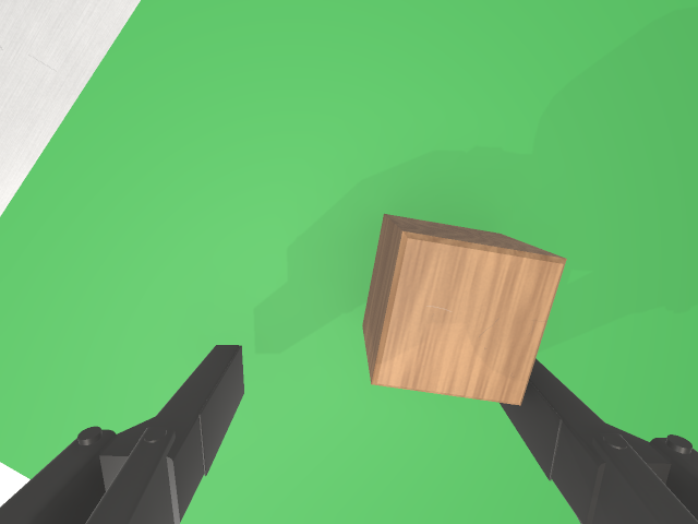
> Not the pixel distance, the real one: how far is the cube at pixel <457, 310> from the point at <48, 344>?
163 millimetres
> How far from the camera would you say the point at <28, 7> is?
125 millimetres
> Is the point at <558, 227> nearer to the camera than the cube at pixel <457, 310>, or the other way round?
the cube at pixel <457, 310>
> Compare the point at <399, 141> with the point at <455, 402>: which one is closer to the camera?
the point at <399, 141>
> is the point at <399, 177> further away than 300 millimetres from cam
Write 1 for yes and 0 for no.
0
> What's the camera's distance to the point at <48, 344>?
153 millimetres
